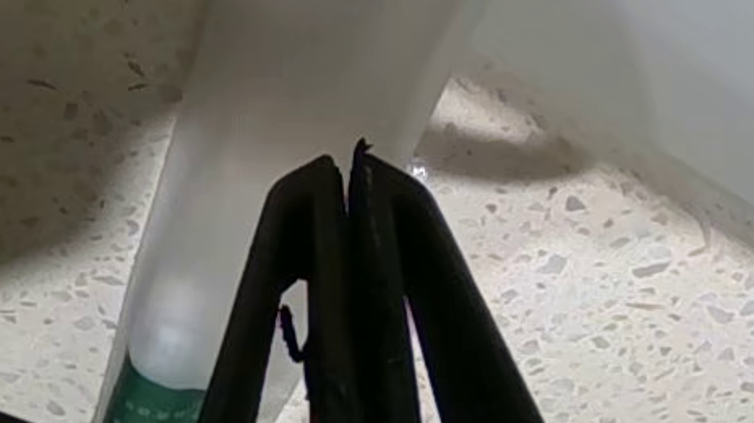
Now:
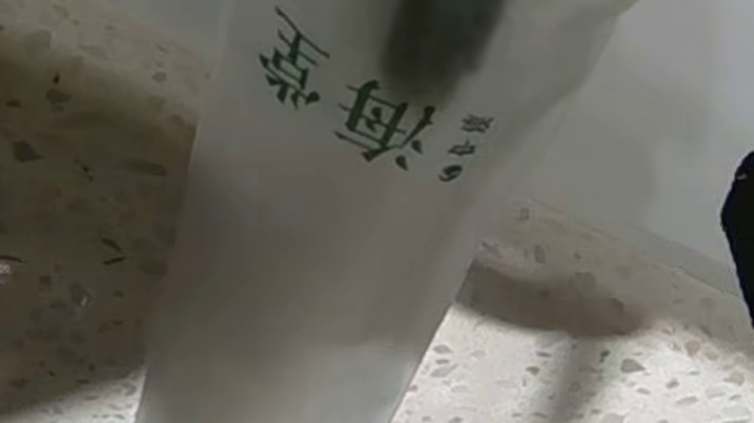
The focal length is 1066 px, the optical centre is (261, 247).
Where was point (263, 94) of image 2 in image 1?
out of view
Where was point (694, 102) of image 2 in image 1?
[622, 15]
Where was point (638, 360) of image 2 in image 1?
[580, 198]
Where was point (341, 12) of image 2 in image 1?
out of view
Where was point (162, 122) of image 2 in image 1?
out of view
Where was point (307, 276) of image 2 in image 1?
[318, 75]
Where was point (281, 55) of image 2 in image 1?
out of view
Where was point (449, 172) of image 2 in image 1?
out of view
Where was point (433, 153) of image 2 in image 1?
out of view
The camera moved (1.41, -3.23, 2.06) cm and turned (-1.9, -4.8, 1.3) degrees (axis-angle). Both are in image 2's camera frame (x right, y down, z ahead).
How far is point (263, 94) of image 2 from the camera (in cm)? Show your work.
Match in image 1: out of view, so can't triangulate
Depth ≈ 11.0 cm
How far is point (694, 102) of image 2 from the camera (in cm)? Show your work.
Match in image 1: (622, 15)
Lens distortion: small
Without the rotation = (622, 15) rotated by (1.9, 4.8, -1.3) degrees = (722, -40)
Parallax in y = -40 - 102 = -142 px
Pixels from centre = -40 - 247 = -287 px
Depth = (focal length · move down - pixels from centre · move ahead) / parallax = (1066 · (-3.23) - (-287) · 2.06) / (-142) = (-3443.18 - (-591.22)) / (-142) = -2851.96 / (-142) = 20.1 cm
